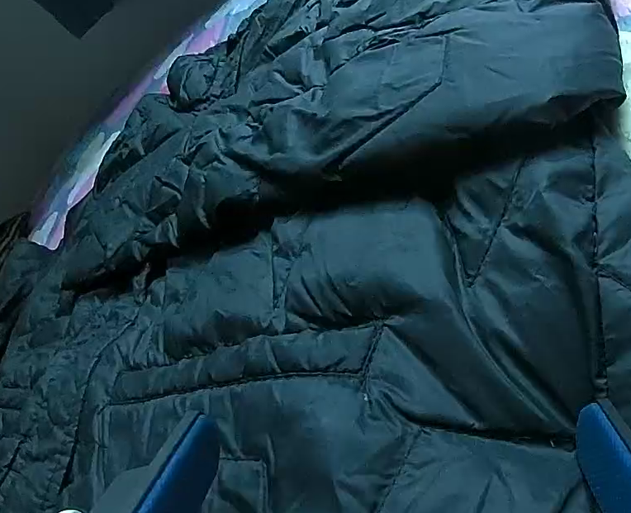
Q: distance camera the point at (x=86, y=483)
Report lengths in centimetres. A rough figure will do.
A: 19 cm
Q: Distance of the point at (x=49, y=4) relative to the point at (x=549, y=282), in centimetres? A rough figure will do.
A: 98 cm
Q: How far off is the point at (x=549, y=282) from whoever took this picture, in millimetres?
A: 117 mm
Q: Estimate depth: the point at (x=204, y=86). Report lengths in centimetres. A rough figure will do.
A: 44 cm
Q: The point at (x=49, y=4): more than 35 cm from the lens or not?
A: Yes
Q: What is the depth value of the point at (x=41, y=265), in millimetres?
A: 478 mm
